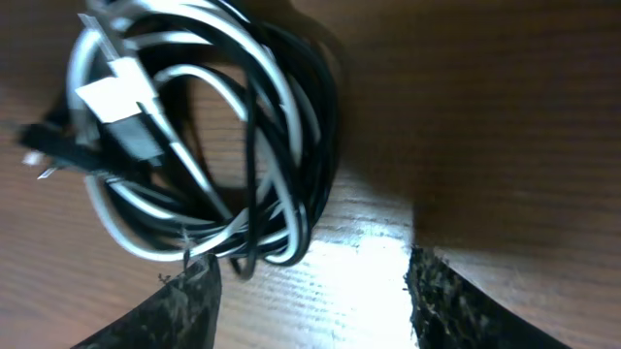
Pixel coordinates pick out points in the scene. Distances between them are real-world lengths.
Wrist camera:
1. Straight-line distance, the point at (204,213) to the point at (243,213)?
24 millimetres
2. Find which of the point at (204,213) and the point at (540,68) lies farther from the camera.
The point at (204,213)
3. Checking: how far is the point at (346,129) from my camera right now?
100 millimetres
4. The point at (487,143) — depth?
88 millimetres
5. What's the depth to the point at (243,213)?
103 millimetres
6. From this vantage point, how far off is the point at (515,259)?
94 millimetres
7. I'd like the distance from the camera to the point at (94,196).
113 millimetres
